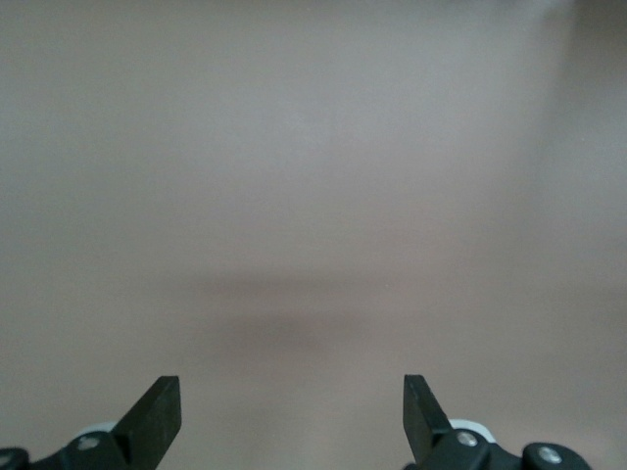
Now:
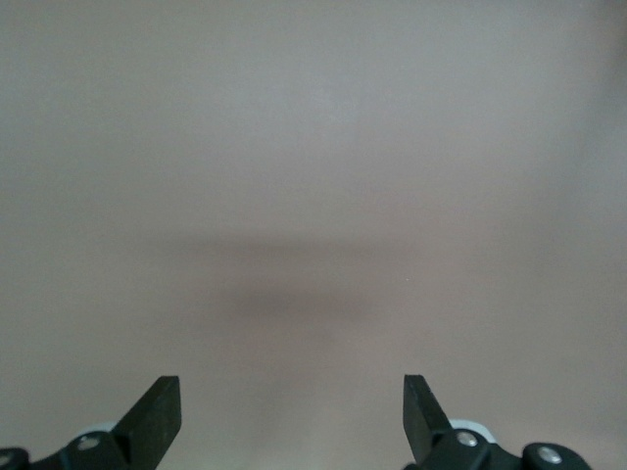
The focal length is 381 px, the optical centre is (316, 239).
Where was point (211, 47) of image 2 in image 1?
[194, 81]
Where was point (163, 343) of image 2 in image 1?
[158, 359]
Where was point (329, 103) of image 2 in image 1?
[304, 125]
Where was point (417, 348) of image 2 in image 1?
[404, 352]
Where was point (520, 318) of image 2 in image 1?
[501, 318]
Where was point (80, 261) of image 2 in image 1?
[78, 284]
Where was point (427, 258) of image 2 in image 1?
[406, 264]
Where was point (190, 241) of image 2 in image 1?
[181, 259]
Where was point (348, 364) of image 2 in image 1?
[337, 372]
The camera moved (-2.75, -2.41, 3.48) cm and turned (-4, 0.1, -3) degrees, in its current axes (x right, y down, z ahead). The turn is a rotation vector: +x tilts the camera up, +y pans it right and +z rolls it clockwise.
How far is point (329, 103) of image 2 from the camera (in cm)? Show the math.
Match in image 1: (304, 125)
Lens distortion: small
With the camera's turn undone = (304, 125) rotated by (4, -0.1, 3) degrees = (310, 95)
Shift in x = 310 - 329 = -19 px
Pixels from centre = 310 - 316 = -6 px
Depth = (focal length * move right - pixels from centre * move ahead) / shift = (381 * (-2.75) - (-6) * 3.48) / (-19) = (-1047.75 - (-20.88)) / (-19) = -1026.87 / (-19) = 54.0 cm
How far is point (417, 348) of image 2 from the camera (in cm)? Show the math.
Match in image 1: (404, 352)
Lens distortion: small
With the camera's turn undone = (404, 352) rotated by (4, -0.1, 3) degrees = (396, 328)
Shift in x = 396 - 417 = -21 px
Pixels from centre = 396 - 316 = 80 px
Depth = (focal length * move right - pixels from centre * move ahead) / shift = (381 * (-2.75) - 80 * 3.48) / (-21) = (-1047.75 - 278.4) / (-21) = -1326.15 / (-21) = 63.2 cm
